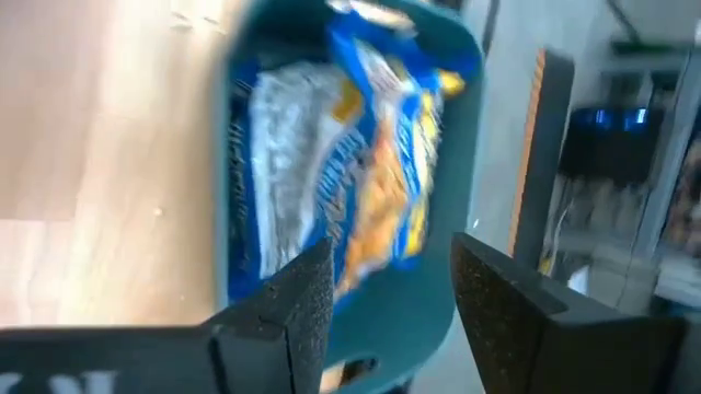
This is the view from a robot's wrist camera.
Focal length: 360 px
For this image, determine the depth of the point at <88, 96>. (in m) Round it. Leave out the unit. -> 0.15
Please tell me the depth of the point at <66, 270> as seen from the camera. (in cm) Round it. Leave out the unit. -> 16
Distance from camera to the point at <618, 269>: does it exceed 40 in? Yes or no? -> Yes
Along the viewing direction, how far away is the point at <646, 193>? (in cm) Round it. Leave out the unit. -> 203
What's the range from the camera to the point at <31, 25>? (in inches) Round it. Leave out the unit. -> 5
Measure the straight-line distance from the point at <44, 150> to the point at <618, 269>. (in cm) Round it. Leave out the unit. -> 312
